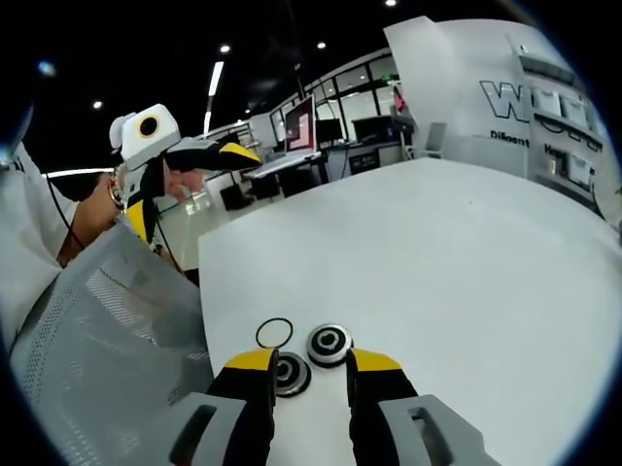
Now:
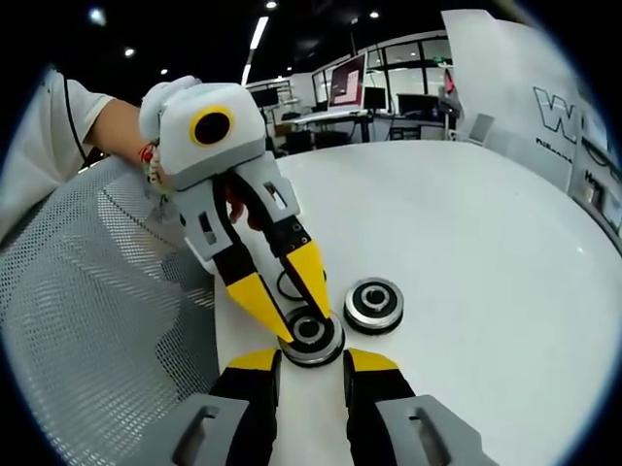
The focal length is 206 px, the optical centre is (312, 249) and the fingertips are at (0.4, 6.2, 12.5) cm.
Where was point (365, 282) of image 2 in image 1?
[320, 329]
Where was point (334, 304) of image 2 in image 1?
[299, 348]
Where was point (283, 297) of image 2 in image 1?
[261, 347]
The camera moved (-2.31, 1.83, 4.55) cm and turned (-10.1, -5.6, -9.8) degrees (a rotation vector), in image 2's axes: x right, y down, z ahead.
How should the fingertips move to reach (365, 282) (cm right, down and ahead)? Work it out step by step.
In image 1: (320, 329)
Lens distortion: small
With the camera's turn undone = (320, 329) rotated by (10.1, 5.6, 9.8) degrees = (329, 292)
Parallax in x = 329 - 365 = -36 px
Pixels from centre = 329 - 312 = 17 px
Depth = (focal length * move right - pixels from centre * move ahead) / parallax = (206 * (-2.31) - 17 * 4.55) / (-36) = (-475.86 - 77.35) / (-36) = -553.21 / (-36) = 15.4 cm
Right of the camera: about 4.1 cm
Down from the camera: about 2.6 cm
From the fingertips = (right, down, depth) - fingertips = (4.1, 2.6, 15.4) - (0.4, 6.2, 12.5) = (3.7, -3.6, 2.9) cm
Between the fingers? no
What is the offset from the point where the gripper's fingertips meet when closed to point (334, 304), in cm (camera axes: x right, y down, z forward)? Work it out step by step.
In image 1: (299, 348)
Lens distortion: too large to triangulate
Depth by eye: about 15.6 cm
Right of the camera = (x - centre x) * depth / focal length = (334 - 312) * 15.6 / 206 = 1.7 cm
Down from the camera = (y - centre y) * depth / focal length = (304 - 249) * 15.6 / 206 = 4.2 cm
From the fingertips = (right, down, depth) - fingertips = (1.7, 4.2, 15.6) - (0.4, 6.2, 12.5) = (1.3, -2.0, 3.1) cm
Between the fingers? no
